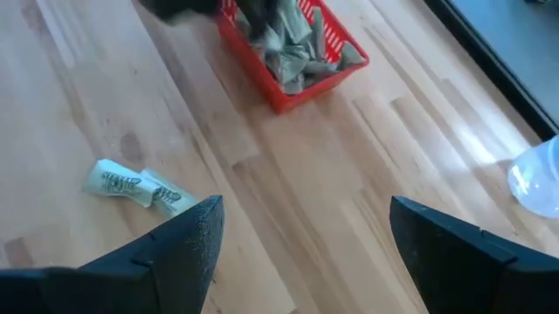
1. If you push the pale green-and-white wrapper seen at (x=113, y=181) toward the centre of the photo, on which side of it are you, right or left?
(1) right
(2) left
2
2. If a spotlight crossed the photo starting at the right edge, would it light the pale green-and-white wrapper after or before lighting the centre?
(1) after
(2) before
1
